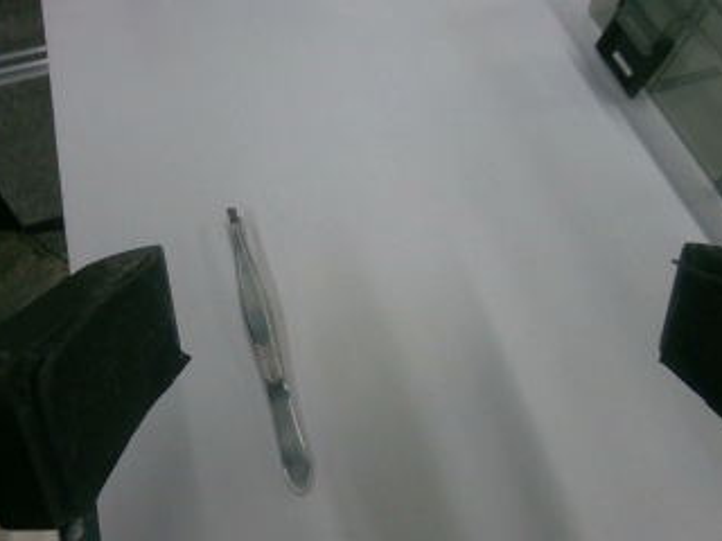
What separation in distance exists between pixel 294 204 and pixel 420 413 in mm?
81

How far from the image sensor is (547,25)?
7.92 inches

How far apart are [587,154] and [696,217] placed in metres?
0.043

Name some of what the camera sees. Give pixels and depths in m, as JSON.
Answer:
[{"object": "tweezers", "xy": [267, 348], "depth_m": 0.150}]

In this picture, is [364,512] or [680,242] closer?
[364,512]

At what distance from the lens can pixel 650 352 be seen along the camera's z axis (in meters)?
0.146

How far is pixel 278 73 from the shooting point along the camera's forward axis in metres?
0.194

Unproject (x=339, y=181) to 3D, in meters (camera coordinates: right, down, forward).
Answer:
(-0.007, -0.031, 0.174)

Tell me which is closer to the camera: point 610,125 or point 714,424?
point 714,424

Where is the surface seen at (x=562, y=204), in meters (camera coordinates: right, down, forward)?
(0.070, -0.023, 0.168)

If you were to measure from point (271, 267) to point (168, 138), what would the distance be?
2.63 inches

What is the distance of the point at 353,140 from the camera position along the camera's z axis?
18.0cm

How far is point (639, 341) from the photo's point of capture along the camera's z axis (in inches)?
5.80

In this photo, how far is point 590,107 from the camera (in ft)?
0.603

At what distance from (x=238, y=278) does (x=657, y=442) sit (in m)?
0.135

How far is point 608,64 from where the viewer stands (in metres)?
0.184

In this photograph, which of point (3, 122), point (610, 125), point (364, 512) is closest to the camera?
point (364, 512)

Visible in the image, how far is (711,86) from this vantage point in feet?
0.504
